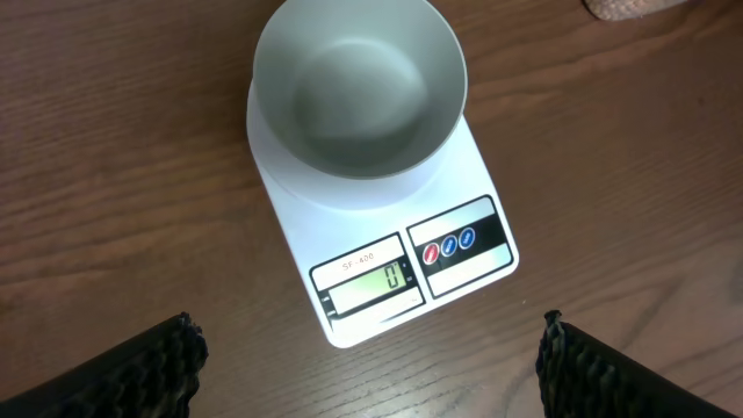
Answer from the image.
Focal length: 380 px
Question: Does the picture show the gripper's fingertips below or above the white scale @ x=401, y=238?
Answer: The gripper's fingertips appear below the white scale @ x=401, y=238 in the picture.

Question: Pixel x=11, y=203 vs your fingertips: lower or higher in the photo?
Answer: Pixel x=11, y=203 is higher in the photo.

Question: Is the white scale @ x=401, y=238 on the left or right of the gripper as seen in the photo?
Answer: Right!

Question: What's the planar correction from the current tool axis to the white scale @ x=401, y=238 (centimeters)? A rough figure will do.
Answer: The gripper should go 2 cm to the right and 6 cm down.

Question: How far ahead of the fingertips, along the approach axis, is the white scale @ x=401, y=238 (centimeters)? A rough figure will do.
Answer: Estimated 16 cm.

